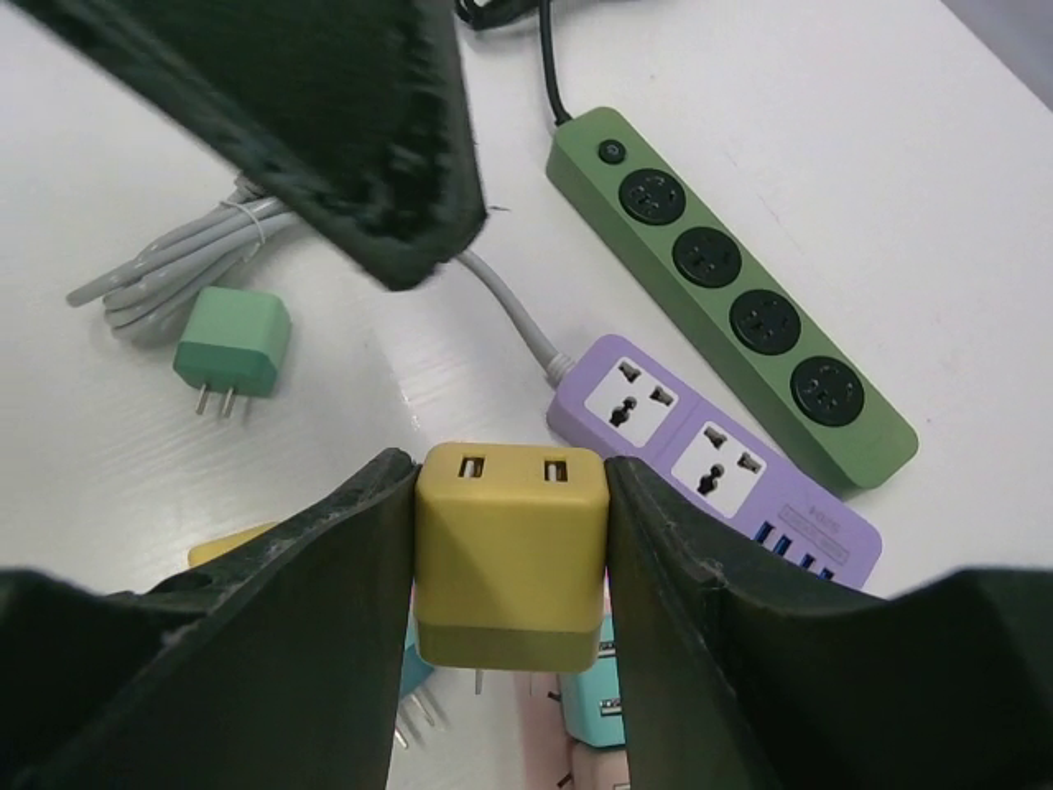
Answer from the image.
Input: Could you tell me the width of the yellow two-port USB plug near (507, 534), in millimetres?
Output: Around 36mm.
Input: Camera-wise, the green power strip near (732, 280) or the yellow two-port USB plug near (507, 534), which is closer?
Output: The yellow two-port USB plug.
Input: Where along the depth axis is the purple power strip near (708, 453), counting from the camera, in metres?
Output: Around 0.291m.
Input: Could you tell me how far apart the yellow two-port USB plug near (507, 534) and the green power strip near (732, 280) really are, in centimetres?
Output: Around 24.8cm.
